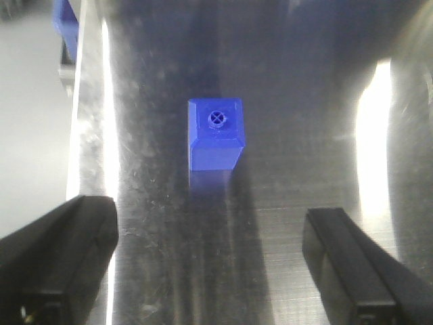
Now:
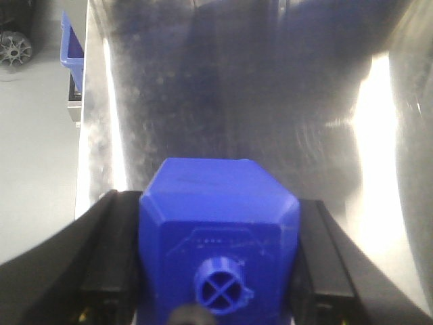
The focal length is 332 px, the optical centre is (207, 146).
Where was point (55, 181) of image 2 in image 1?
[44, 144]
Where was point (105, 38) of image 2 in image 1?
[103, 19]
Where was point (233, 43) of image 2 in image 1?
[242, 37]
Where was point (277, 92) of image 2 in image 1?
[285, 97]
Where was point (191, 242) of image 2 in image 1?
moved
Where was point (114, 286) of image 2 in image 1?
on the gripper
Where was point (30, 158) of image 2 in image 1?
[19, 118]
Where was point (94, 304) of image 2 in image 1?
on the gripper
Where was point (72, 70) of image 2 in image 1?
[65, 35]
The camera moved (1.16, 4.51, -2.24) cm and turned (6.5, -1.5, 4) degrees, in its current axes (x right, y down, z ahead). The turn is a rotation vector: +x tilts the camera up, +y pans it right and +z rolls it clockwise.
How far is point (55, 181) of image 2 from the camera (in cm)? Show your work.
In image 1: (44, 144)
Lens distortion: small
Without the rotation = (44, 144) rotated by (-6.5, 1.5, -4) degrees = (55, 193)
Shift in y = 193 − 181 = 12 px
Pixels from centre = 193 − 146 = 47 px
Depth = (focal length × move down − pixels from centre × move ahead) ÷ shift = (332 × 4.51 − 47 × (-2.24)) ÷ 12 = (1497.32 − (-105.28)) ÷ 12 = 1602.6 ÷ 12 = 133.5 cm
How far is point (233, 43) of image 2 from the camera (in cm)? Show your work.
In image 1: (242, 37)
Lens distortion: small
Without the rotation = (242, 37) rotated by (-6.5, 1.5, -4) degrees = (243, 75)
Shift in y = 75 − 43 = 32 px
Pixels from centre = 75 − 146 = -71 px
Depth = (focal length × move down − pixels from centre × move ahead) ÷ shift = (332 × 4.51 − (-71) × (-2.24)) ÷ 32 = (1497.32 − 159.04) ÷ 32 = 1338.28 ÷ 32 = 41.8 cm
